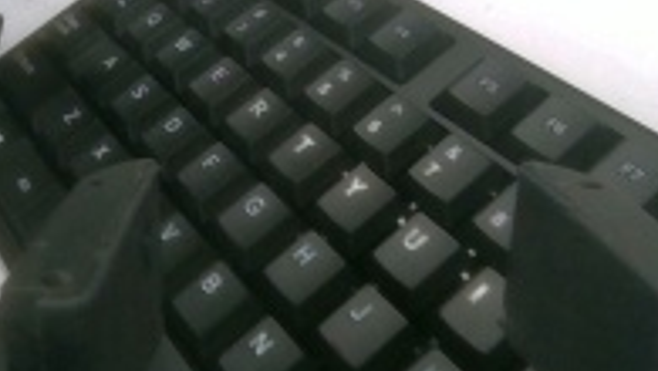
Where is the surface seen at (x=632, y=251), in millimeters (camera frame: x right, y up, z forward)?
(31, -7, 78)

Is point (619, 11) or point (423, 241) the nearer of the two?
point (423, 241)

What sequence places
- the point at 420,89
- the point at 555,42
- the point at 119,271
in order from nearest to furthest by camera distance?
1. the point at 119,271
2. the point at 420,89
3. the point at 555,42

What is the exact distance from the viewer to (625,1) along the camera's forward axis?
0.684 feet

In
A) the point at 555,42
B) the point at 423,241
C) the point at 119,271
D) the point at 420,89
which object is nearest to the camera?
the point at 119,271

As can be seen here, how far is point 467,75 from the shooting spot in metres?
0.173

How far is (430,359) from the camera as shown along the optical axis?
0.137 metres

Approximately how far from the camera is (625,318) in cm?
7.7

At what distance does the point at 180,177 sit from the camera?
177 millimetres

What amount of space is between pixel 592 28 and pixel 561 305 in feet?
0.447

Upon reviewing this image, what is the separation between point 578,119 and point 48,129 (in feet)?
0.448

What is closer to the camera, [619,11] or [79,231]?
[79,231]

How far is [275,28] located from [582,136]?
87 millimetres

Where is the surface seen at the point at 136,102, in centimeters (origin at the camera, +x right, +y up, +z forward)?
(-5.3, 2.3, 19.6)

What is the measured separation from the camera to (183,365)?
150 mm

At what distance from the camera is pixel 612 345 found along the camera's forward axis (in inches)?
3.14

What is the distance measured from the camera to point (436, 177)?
16.0cm

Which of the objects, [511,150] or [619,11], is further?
[619,11]

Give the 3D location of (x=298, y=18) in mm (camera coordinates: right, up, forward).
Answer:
(-9, 47, 206)

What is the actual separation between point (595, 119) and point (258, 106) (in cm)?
7.8

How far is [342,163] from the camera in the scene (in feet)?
0.561

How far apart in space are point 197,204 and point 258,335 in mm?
39

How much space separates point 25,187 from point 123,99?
3.5 centimetres
